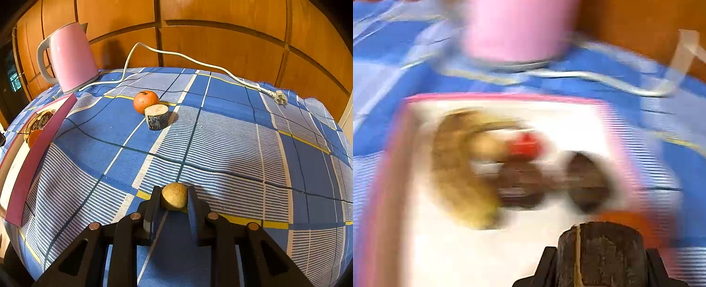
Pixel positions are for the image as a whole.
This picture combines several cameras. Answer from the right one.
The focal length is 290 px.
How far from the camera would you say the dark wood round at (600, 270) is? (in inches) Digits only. 3.3
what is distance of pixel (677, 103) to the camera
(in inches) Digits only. 14.3
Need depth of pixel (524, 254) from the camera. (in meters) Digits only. 0.184
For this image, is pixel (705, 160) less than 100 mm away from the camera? Nope.
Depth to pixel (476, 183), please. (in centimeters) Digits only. 19.8
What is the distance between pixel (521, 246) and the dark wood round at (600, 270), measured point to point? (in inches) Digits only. 4.4
